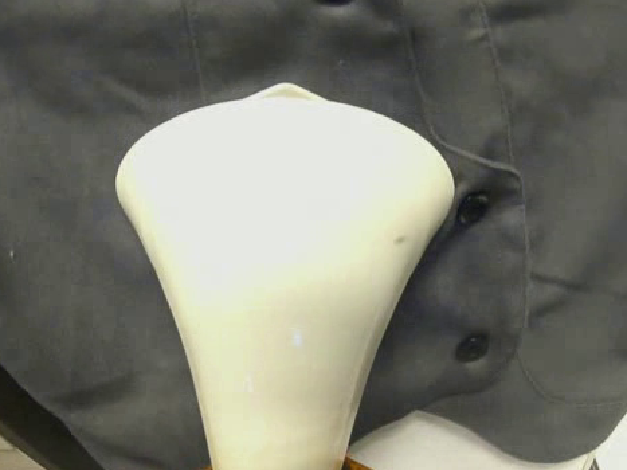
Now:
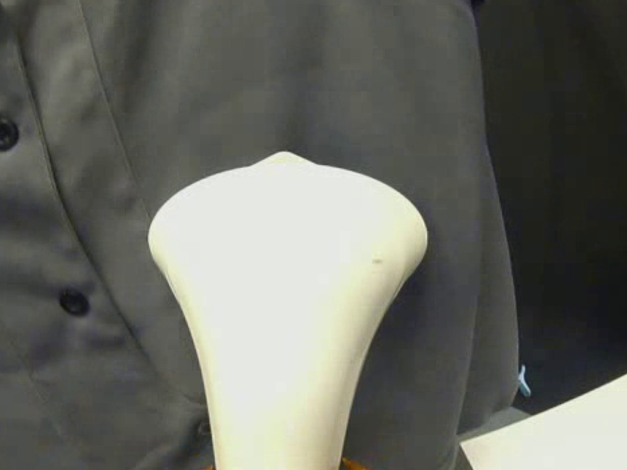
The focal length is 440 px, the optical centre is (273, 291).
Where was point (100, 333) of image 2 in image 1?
[361, 35]
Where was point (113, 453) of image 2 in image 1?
hidden
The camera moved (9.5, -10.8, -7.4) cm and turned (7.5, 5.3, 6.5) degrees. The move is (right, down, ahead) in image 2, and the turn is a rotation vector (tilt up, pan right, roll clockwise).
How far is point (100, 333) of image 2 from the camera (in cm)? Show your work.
Match in image 1: (361, 35)
Lens distortion: too large to triangulate
Depth by eye ≈ 21.0 cm
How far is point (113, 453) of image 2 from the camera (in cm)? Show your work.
Match in image 1: hidden, so can't triangulate
Depth by eye ≈ 23.9 cm
